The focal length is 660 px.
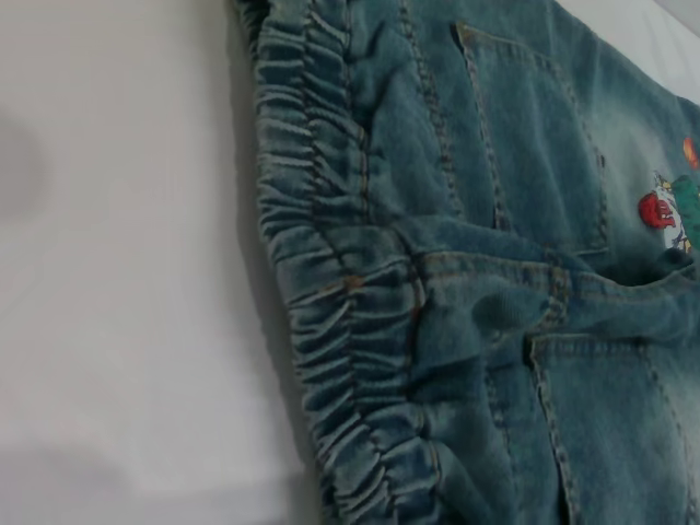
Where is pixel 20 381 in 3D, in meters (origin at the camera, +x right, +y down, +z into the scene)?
(-0.080, 0.028, 0.167)

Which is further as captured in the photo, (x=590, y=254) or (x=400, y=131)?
(x=590, y=254)

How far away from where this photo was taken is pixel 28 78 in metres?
0.19

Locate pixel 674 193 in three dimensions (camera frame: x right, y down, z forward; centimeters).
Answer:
(23.9, -5.4, 48.7)

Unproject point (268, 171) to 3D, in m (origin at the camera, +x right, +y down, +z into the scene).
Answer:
(-0.025, -0.032, 0.224)

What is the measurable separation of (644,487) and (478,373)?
5.29 inches

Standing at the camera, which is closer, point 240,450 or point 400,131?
point 240,450

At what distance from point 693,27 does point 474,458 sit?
1.867 ft

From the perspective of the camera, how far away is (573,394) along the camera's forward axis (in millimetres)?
312

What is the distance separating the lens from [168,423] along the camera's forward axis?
0.623ft

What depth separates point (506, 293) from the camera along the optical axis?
246 mm

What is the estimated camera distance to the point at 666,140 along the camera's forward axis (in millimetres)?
508

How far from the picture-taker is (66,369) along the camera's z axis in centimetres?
17.5

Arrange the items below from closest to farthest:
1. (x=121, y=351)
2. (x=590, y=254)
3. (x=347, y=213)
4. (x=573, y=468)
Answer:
(x=121, y=351), (x=347, y=213), (x=573, y=468), (x=590, y=254)

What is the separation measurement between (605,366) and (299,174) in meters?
0.20

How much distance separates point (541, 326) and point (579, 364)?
66 mm

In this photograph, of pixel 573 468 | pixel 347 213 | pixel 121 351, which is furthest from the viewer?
pixel 573 468

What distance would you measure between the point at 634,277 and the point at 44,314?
333 mm

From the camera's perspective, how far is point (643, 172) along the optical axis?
460 millimetres

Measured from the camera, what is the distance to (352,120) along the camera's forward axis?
251 mm

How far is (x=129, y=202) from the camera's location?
201 mm

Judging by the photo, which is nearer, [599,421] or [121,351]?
[121,351]

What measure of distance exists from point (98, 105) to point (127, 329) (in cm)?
6.9
